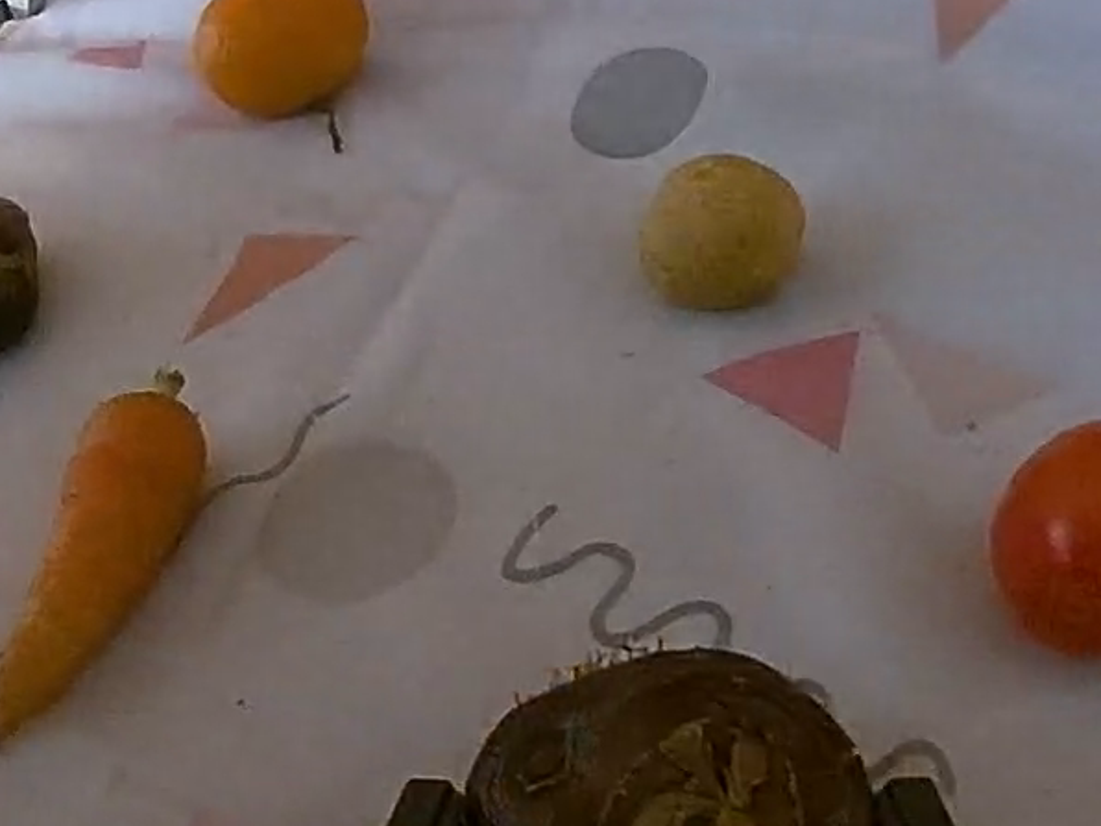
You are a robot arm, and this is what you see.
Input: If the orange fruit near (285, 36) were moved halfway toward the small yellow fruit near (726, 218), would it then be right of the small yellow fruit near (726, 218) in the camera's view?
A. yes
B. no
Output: B. no
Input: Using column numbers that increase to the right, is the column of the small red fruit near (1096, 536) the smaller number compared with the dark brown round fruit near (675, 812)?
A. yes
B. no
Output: B. no
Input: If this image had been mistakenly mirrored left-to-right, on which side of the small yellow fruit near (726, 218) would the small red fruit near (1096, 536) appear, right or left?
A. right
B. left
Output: B. left
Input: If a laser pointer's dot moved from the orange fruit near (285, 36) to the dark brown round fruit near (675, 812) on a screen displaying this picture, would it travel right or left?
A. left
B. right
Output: B. right
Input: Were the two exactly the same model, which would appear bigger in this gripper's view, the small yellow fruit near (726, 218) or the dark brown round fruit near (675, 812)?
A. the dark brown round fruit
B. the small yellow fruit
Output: A. the dark brown round fruit
